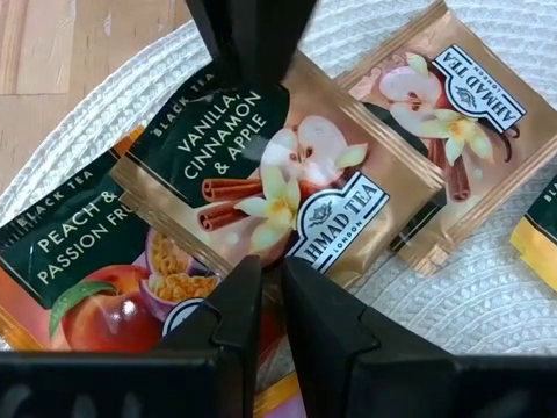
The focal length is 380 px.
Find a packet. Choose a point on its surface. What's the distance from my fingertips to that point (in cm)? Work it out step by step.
Where the fingertips would meet: at (279, 277), depth ≈ 11.0 cm
Packet: at (433, 83), depth ≈ 10.9 cm
Forward = object depth - fingertip depth = 10.9 - 11.0 = -0.1 cm
Right of the fingertips ≈ 4.5 cm
Down from the fingertips ≈ -5.7 cm
Distance = √(forward² + right² + down²) = √((-0.1)² + 4.5² + (-5.7)²) = 7.3 cm
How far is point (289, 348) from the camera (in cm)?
9.6
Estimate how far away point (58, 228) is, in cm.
9.7
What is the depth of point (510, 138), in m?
0.109
